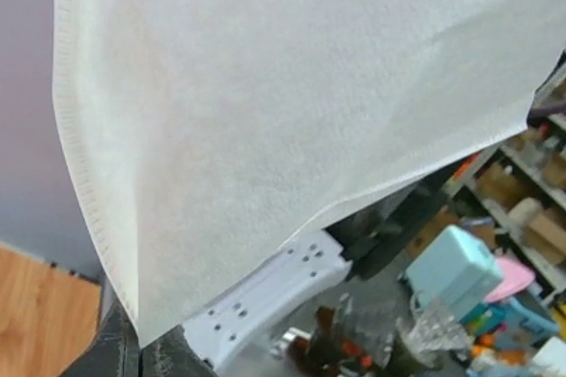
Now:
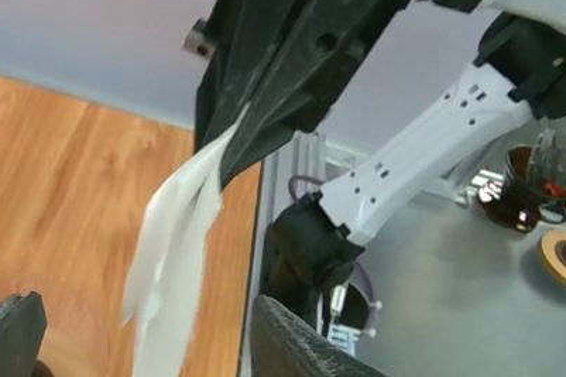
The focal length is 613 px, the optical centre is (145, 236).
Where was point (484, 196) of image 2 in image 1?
[294, 350]
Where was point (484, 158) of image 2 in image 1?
[293, 317]
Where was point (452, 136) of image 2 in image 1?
[299, 284]
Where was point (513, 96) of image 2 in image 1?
[343, 256]
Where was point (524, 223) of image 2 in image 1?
out of view
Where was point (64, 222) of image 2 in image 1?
out of view
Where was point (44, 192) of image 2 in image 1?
out of view
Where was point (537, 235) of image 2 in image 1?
out of view
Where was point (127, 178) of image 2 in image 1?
out of view
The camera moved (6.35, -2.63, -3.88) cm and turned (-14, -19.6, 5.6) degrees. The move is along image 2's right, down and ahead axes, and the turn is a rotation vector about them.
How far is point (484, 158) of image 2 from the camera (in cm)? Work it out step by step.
Match in image 1: (293, 317)
Lens distortion: small
Corrected for the turn = (293, 317) rotated by (14, 19.6, -5.6) degrees = (547, 137)
Parallax in x = 547 - 484 = 63 px
Pixels from centre = 547 - 145 = 402 px
Depth = (focal length × move right - pixels from centre × move ahead) / parallax = (613 × 6.35 - 402 × (-3.88)) / 63 = (3892.55 - (-1559.76)) / 63 = 5452.31 / 63 = 86.5 cm
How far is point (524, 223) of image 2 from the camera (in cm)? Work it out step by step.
Match in image 1: out of view, so can't triangulate
Depth by eye ≈ 87.4 cm
